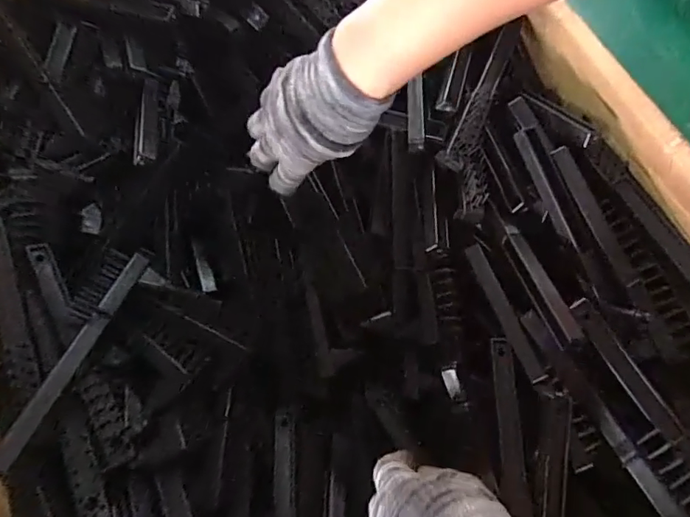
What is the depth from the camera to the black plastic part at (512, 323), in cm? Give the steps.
Opposite edges: (468, 247), (543, 385)
Actual size across the view: about 12.3 cm
Size in pixels = sqrt((543 - 468)^2 + (385 - 247)^2) = 157 px
Focal length: about 510 px
Depth = focal length * actual size / size in pixels = 510 * 12.3 / 157 = 40.0 cm
